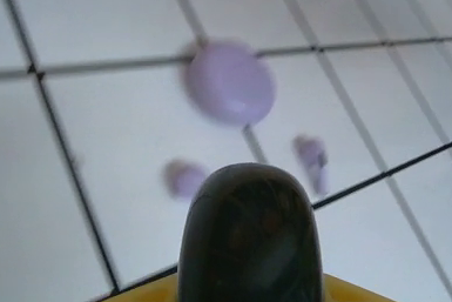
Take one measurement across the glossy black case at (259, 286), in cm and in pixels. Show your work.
Real size ~ 2.0 cm
Edge pixels: (177, 286), (322, 286)
Size in pixels = 322 - 177 = 145 px
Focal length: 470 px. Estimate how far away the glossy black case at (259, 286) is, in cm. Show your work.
Distance = focal length * real size / size in pixels = 470 * 2.0 / 145 = 6.5 cm
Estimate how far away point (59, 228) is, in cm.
17.6
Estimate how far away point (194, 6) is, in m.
0.28
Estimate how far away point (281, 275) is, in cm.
6.1
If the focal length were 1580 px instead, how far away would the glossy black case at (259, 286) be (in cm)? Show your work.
Distance = focal length * real size / size in pixels = 1580 * 2.0 / 145 = 21.8 cm
